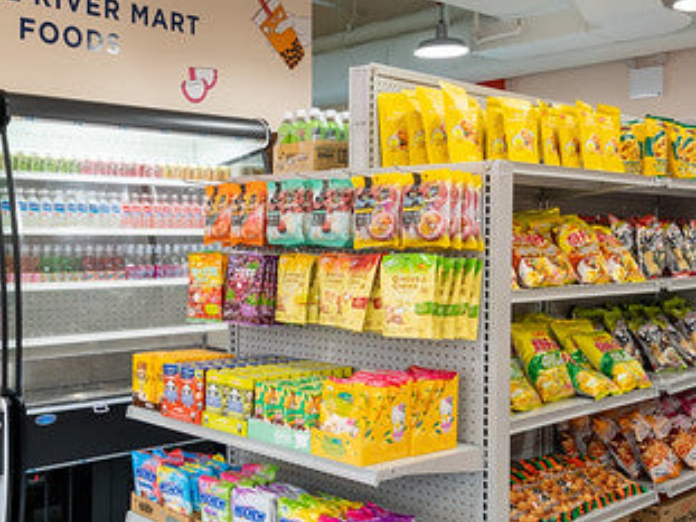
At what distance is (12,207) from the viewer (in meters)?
4.02

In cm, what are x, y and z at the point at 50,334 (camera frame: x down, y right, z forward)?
(41, -166, 461)

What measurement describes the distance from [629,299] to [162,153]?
2.81 meters

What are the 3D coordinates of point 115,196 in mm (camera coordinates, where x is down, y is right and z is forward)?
(-380, -1363, 4882)

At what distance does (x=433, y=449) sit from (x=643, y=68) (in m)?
8.07

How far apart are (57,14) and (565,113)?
346 centimetres

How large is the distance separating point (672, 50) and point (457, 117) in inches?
287

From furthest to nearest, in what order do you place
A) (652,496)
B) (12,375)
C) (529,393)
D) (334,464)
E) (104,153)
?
(104,153)
(12,375)
(652,496)
(529,393)
(334,464)

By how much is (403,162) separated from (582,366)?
3.41 ft

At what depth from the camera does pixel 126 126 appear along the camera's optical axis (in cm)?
455

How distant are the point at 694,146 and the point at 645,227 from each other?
1.75 ft

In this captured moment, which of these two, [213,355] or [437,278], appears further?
[213,355]

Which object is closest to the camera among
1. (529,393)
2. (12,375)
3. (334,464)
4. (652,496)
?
(334,464)

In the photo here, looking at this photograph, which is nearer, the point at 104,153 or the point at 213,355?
the point at 213,355

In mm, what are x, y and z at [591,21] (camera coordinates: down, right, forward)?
(-2094, 2096, 7838)

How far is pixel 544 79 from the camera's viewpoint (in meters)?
10.6

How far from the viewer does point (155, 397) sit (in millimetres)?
2977

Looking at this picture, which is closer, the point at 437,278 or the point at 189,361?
the point at 437,278

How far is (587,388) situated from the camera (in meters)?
3.16

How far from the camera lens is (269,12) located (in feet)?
21.9

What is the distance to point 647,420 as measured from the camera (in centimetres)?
380

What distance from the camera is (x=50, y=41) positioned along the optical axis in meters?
5.24

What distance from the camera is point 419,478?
111 inches
